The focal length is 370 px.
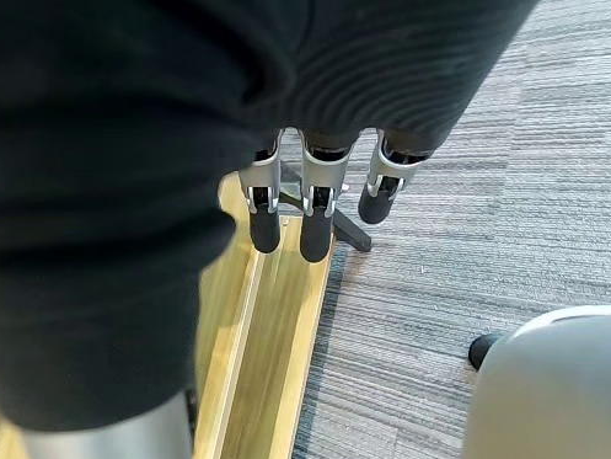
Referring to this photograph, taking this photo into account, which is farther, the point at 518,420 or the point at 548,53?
the point at 548,53

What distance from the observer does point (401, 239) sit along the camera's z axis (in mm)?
613

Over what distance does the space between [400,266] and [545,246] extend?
19.6 centimetres

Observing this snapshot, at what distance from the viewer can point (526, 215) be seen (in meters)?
0.538

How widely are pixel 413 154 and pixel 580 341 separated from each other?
149 mm

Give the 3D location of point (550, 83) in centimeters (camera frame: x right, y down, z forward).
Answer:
(35.3, -21.0, 56.9)

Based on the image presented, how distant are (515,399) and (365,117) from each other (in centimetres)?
13.8

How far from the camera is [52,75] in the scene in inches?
1.43

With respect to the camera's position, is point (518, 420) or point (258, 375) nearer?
point (518, 420)

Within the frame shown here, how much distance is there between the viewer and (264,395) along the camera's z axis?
0.540 meters

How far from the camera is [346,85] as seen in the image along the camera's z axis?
0.065 metres

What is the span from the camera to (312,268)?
22.04 inches

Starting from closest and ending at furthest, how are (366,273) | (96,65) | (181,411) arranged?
(96,65)
(181,411)
(366,273)

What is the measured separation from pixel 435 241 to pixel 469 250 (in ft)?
0.161

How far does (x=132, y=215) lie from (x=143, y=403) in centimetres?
2.9

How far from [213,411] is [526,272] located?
447 millimetres

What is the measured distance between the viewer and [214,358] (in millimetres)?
390

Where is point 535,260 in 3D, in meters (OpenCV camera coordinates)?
(0.314, 0.043, 0.519)

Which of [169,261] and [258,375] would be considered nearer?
[169,261]

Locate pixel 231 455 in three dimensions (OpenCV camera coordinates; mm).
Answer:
(-112, 345, 535)

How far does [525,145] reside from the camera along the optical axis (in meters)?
0.563

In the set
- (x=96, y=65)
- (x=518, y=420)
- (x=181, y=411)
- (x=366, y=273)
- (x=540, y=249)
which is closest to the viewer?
(x=96, y=65)

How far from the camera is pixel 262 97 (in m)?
0.057
